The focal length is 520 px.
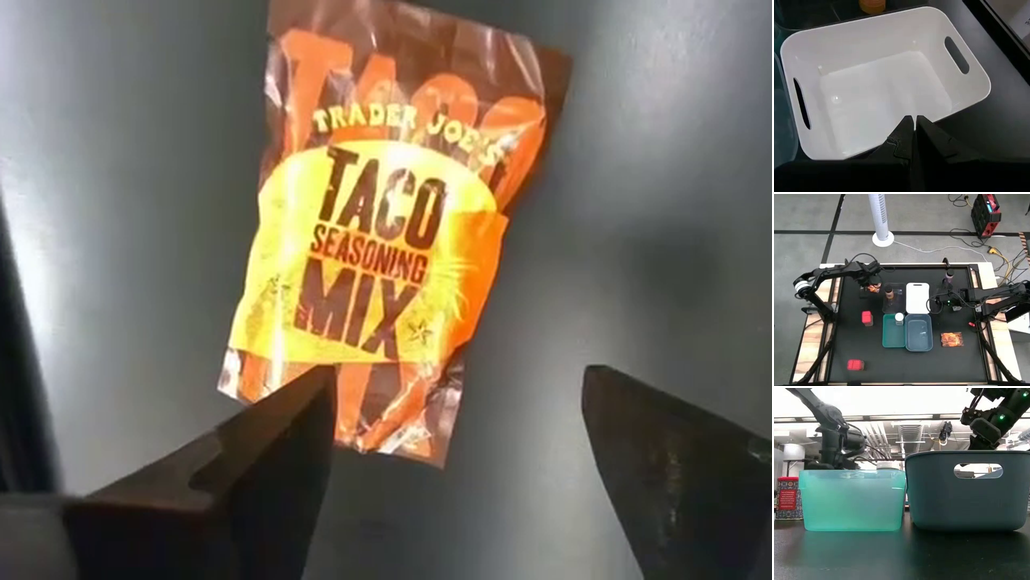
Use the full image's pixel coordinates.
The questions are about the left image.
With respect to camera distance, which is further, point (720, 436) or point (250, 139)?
point (250, 139)

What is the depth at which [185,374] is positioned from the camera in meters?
0.186

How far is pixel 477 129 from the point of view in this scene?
129 mm

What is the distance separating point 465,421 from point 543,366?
32mm

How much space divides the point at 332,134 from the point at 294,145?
0.037 feet

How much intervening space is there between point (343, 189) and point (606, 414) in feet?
0.279

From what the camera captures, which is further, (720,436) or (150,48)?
(150,48)

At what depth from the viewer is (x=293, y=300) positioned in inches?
5.92

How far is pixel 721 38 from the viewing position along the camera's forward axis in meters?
0.119

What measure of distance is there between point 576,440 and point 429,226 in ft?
0.289

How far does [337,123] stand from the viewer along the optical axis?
0.136 meters

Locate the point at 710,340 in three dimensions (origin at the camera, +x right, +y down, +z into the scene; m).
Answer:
(0.094, 0.015, 0.145)

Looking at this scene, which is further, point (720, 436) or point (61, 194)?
point (61, 194)

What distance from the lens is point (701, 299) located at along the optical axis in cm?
14.2

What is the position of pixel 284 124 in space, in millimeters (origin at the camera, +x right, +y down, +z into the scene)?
(-27, -44, 142)

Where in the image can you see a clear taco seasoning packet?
(377, 226)

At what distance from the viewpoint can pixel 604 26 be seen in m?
0.123

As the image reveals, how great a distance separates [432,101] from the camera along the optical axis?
5.11 inches
